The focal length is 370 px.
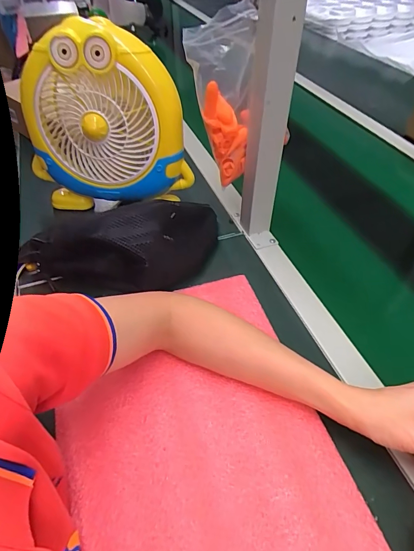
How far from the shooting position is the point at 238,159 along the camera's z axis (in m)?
0.52

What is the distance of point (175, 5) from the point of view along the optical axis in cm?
202.7

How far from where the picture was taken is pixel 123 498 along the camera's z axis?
13.00 inches

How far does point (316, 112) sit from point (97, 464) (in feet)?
3.25

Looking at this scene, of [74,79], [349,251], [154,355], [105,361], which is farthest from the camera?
[349,251]

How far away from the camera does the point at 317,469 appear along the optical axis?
34.3 centimetres

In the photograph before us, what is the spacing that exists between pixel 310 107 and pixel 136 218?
0.75 metres

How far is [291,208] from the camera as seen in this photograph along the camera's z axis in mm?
893

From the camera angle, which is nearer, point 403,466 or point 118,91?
point 403,466

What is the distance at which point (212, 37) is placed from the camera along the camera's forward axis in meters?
0.47

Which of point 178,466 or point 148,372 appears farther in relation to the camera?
point 148,372

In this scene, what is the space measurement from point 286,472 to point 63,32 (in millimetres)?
575

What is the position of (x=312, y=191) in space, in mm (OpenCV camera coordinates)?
(242, -193, 840)

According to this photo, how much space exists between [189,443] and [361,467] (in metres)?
0.17

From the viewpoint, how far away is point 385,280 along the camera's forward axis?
0.80 metres

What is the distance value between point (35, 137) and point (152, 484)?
1.683ft

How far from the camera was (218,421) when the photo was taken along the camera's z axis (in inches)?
14.78

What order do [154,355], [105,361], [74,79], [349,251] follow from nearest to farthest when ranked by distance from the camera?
[105,361] → [154,355] → [74,79] → [349,251]

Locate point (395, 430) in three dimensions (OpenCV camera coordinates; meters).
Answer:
(0.165, 0.136, 0.320)

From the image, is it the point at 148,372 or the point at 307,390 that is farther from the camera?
the point at 148,372

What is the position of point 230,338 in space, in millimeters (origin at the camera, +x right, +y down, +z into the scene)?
(25, 68, 390)

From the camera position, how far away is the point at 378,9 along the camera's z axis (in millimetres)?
1531

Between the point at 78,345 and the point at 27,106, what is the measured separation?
438mm
